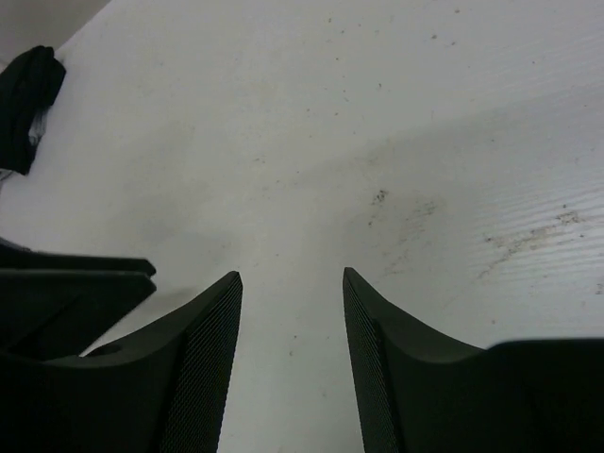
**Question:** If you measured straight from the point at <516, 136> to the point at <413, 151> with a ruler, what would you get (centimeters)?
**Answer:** 5.5 centimeters

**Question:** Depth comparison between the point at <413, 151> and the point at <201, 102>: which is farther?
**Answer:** the point at <201, 102>

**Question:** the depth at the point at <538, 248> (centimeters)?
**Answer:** 17.7 centimeters

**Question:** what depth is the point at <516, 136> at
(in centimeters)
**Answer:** 19.5 centimeters

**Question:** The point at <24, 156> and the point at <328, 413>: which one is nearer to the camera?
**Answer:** the point at <328, 413>

